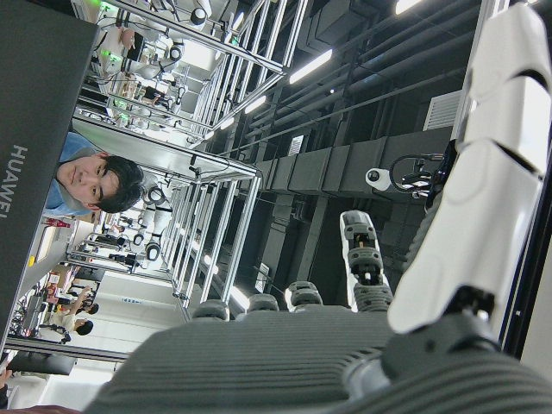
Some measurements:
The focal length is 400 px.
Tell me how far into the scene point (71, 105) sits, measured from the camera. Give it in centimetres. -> ~59.4 centimetres
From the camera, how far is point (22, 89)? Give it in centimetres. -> ~57.6 centimetres
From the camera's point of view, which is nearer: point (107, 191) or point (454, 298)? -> Point (454, 298)
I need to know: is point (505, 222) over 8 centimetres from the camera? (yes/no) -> Yes
